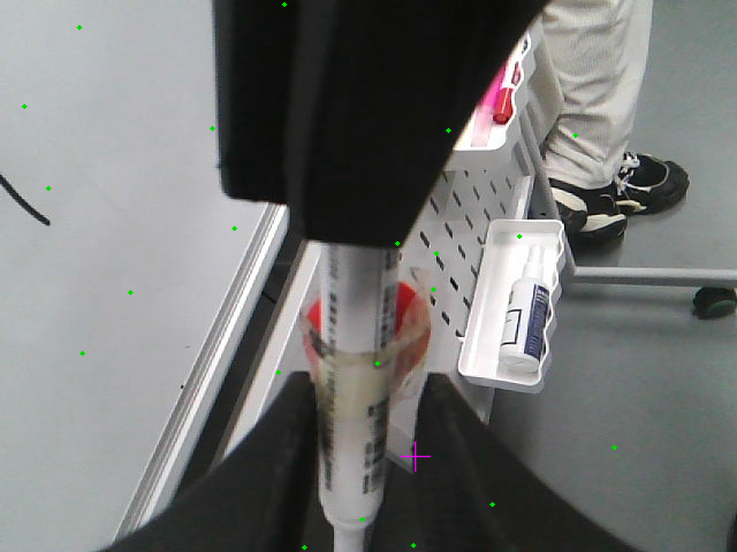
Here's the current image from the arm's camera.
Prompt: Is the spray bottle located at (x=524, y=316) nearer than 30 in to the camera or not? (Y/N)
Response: Y

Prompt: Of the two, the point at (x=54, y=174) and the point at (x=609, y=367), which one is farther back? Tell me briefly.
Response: I'd go with the point at (x=609, y=367).

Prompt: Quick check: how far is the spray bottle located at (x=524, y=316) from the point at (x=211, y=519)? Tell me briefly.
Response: Around 21.6 in, point to point.

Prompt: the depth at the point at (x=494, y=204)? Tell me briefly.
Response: About 27.9 in from the camera.

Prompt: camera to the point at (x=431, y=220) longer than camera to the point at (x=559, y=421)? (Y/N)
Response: N

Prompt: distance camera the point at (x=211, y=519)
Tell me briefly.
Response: It's roughly 2.6 in from the lens.

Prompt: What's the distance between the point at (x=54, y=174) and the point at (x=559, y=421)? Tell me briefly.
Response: Best guess: 37.5 in.

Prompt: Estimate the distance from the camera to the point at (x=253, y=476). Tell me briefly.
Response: The camera is 3.0 in from the point at (x=253, y=476).

